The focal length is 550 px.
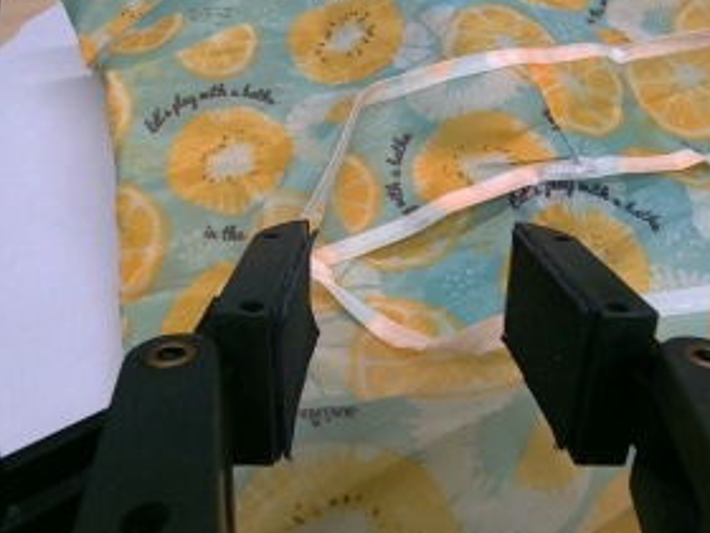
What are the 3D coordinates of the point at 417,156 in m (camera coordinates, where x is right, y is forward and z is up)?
(0.021, 0.188, 0.038)

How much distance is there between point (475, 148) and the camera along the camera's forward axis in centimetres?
18.4

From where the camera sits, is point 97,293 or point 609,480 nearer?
point 609,480

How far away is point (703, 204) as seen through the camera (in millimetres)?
175

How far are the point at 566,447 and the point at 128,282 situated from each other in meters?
0.144

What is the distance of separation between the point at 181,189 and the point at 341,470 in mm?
123

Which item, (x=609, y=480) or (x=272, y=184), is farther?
(x=272, y=184)

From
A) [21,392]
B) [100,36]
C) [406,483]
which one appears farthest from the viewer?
[100,36]

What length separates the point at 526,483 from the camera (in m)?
0.111

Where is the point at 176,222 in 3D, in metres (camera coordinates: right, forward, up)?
(-0.060, 0.188, 0.015)

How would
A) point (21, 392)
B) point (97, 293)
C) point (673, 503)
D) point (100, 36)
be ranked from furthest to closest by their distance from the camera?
point (100, 36)
point (97, 293)
point (21, 392)
point (673, 503)

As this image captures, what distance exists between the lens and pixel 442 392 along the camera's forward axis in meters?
0.116

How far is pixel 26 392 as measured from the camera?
177 millimetres

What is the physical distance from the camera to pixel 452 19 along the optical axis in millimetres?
206

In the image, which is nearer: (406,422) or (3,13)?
(406,422)

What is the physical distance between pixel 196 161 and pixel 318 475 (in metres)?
0.130

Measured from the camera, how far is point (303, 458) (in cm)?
11.3

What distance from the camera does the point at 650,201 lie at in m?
0.174

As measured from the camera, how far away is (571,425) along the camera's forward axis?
0.083 meters

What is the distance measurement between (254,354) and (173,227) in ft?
0.395

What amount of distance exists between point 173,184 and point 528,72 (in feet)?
0.424

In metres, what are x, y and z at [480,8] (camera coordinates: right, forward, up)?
(0.048, 0.208, 0.098)
